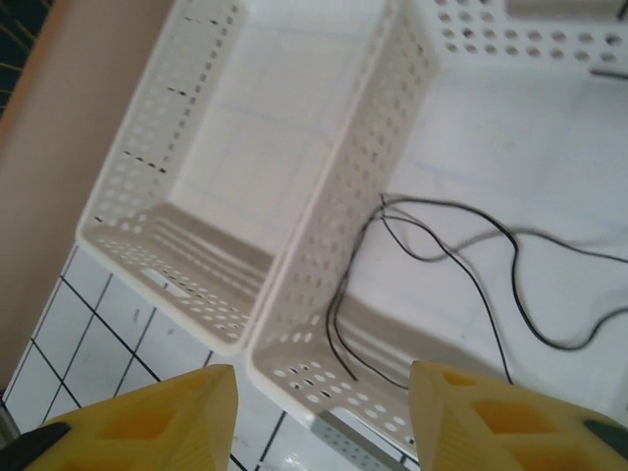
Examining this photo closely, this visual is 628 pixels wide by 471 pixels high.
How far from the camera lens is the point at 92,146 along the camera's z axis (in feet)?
1.903

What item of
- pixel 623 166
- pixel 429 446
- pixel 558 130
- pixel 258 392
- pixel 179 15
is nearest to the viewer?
pixel 429 446

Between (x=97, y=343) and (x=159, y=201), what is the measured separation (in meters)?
0.194

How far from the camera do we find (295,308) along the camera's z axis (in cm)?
28.2

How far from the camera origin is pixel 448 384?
76 millimetres

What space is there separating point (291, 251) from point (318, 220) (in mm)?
29

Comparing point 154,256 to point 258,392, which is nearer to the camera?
point 258,392

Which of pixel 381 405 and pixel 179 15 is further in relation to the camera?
pixel 179 15

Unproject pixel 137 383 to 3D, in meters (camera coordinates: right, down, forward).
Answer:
(-0.194, 0.158, 0.425)

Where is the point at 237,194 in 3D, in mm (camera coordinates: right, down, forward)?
(-79, -47, 406)

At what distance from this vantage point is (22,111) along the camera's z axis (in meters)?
0.506

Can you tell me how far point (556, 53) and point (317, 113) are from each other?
0.651ft

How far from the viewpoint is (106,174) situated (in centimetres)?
39.7

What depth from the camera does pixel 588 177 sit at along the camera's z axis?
0.252 metres

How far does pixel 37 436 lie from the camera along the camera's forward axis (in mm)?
62

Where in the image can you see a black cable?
[443,246]

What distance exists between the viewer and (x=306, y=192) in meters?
0.362

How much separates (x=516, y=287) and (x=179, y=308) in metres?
0.247
